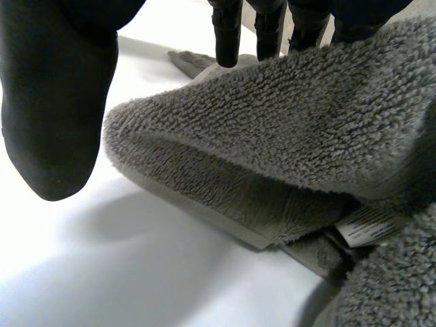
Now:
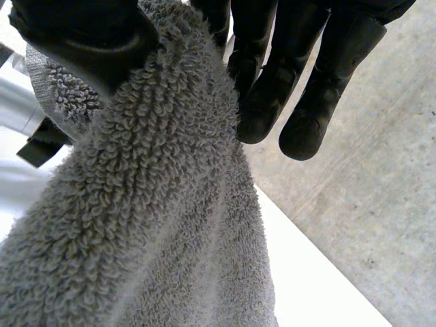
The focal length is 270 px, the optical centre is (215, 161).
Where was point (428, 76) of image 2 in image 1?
out of view
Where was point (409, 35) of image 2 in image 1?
out of view
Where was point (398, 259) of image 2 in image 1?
out of view
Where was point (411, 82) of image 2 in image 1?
out of view
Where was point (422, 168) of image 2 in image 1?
out of view
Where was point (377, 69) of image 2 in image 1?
out of view
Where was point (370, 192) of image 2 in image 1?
out of view
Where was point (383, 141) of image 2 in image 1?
out of view
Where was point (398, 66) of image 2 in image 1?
out of view
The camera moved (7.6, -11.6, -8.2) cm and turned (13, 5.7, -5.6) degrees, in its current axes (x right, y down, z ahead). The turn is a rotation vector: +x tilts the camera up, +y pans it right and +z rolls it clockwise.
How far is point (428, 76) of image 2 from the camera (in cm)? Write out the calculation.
In image 1: out of view, so can't triangulate
Depth: about 60.7 cm
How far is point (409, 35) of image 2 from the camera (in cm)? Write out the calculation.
In image 1: out of view, so can't triangulate
Depth: about 63.5 cm
